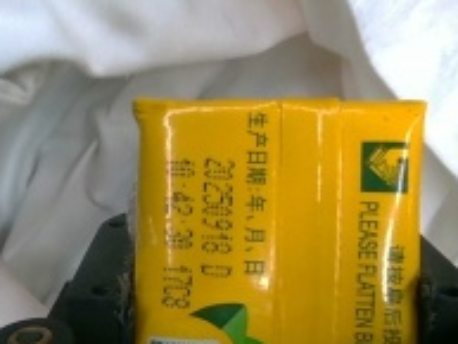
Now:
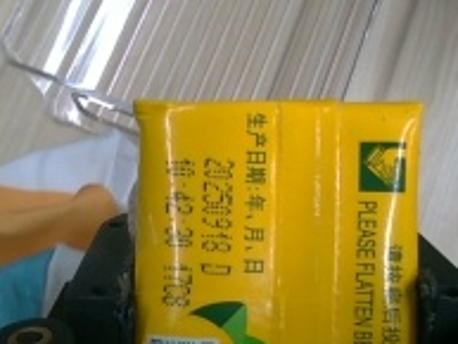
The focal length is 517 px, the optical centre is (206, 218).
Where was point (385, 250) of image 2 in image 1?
moved
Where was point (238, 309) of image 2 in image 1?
moved
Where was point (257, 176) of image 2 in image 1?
moved
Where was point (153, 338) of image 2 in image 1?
moved
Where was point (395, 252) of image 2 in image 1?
moved
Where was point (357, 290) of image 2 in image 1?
moved
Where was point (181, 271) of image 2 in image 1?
moved
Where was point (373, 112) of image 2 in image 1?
moved
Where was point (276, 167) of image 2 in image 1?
moved
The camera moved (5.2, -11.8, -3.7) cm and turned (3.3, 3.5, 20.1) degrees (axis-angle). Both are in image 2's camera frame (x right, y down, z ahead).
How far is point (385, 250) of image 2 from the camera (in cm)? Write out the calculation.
Same point in image 1: it moved, so can't triangulate
Depth by eye ~ 7.8 cm
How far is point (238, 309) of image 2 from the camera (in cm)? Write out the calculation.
Same point in image 1: it moved, so can't triangulate
Depth by eye ~ 7.8 cm
